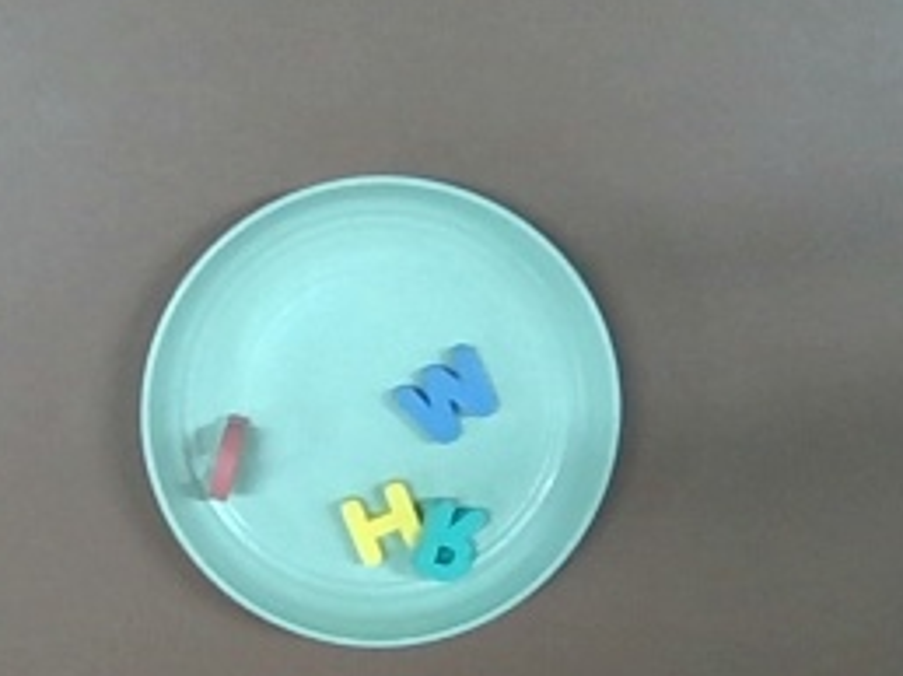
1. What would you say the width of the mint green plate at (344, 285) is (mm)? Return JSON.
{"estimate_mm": 199}
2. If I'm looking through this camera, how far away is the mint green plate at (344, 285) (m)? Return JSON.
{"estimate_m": 0.579}
